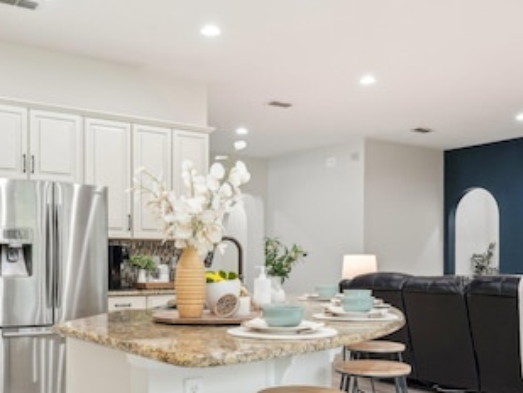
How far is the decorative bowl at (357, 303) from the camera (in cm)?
279.5
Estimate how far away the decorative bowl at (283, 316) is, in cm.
209.2
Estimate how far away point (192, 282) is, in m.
2.520
